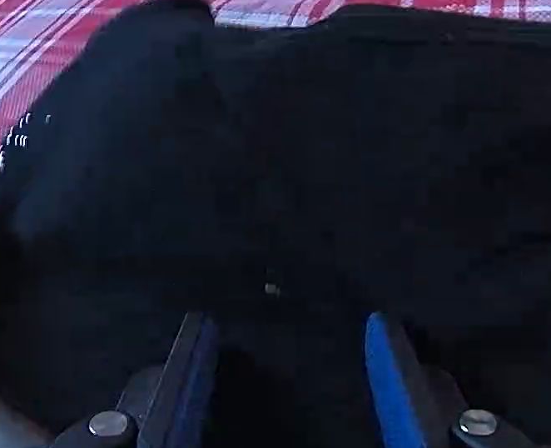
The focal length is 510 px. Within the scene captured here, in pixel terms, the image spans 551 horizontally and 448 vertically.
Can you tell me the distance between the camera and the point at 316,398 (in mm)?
112

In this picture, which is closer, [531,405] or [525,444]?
[525,444]

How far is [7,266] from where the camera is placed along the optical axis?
0.495ft

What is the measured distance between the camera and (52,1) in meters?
0.329

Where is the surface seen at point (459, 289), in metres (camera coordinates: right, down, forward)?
(0.042, 0.015, 0.113)

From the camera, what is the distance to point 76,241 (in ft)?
0.476

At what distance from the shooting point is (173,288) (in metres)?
0.133

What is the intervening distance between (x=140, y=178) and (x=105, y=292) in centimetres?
3.4

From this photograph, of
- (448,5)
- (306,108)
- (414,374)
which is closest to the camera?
(414,374)

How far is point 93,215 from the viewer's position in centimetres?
14.5

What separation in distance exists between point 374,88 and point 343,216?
0.038 metres

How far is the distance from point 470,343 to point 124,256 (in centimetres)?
9.3

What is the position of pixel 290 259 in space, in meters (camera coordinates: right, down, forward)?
(0.004, 0.009, 0.127)

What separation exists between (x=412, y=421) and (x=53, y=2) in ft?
1.202

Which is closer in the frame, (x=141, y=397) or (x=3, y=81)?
(x=141, y=397)

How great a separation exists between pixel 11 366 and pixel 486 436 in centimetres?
13.2

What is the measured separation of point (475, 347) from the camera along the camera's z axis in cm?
10.7

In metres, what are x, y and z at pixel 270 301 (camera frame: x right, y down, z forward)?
(-0.001, 0.019, 0.125)

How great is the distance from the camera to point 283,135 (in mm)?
137

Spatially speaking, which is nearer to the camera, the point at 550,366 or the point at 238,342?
the point at 550,366

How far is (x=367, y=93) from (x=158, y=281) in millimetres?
76

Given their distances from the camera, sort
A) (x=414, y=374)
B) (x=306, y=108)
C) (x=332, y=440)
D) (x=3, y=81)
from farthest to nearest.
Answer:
(x=3, y=81)
(x=306, y=108)
(x=332, y=440)
(x=414, y=374)

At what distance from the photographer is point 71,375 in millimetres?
129
